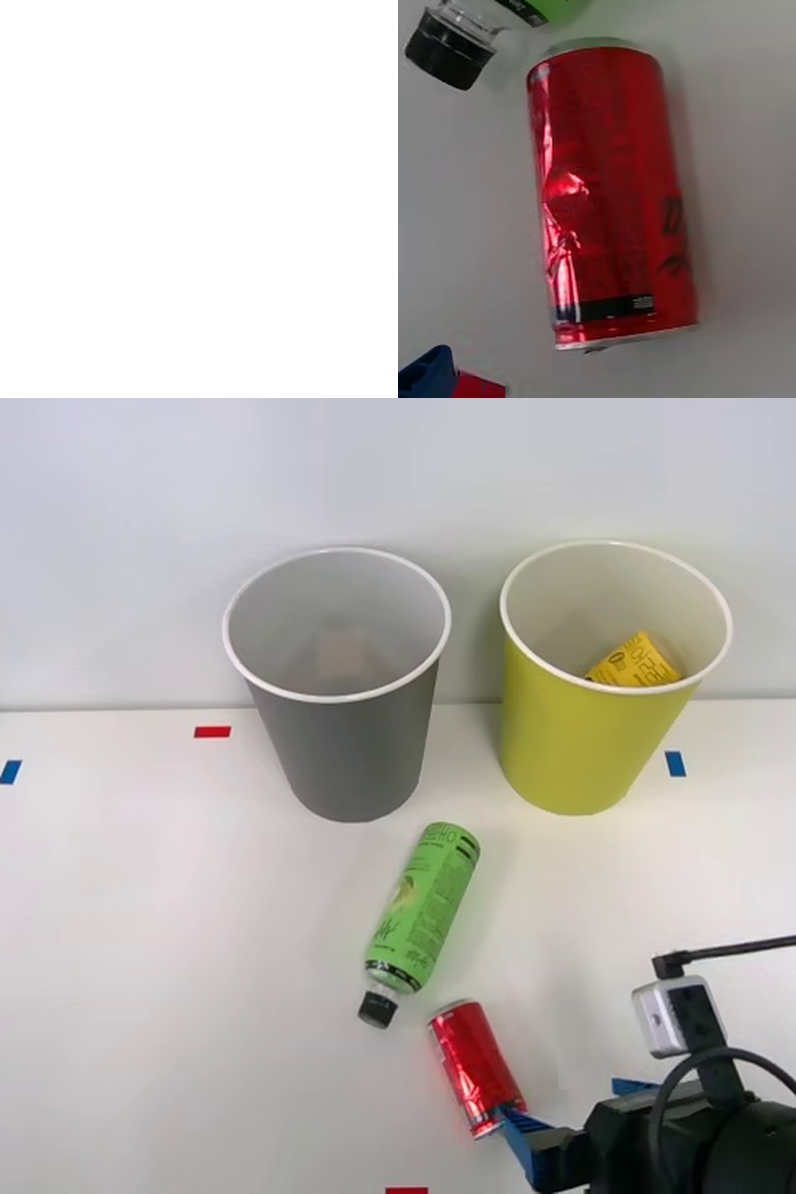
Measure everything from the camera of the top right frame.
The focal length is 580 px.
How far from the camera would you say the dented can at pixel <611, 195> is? about 19.0 centimeters
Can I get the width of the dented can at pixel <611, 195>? about 4.9 centimeters
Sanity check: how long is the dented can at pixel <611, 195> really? about 9.8 centimeters
